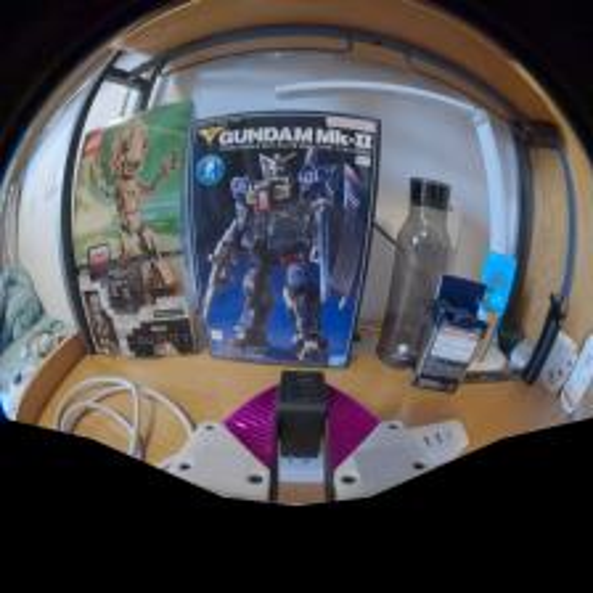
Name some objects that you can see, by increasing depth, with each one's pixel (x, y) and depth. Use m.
- dark blue small box: [459, 326]; 0.208 m
- blue Gundam model box: [281, 207]; 0.211 m
- grey transparent water bottle: [422, 252]; 0.238 m

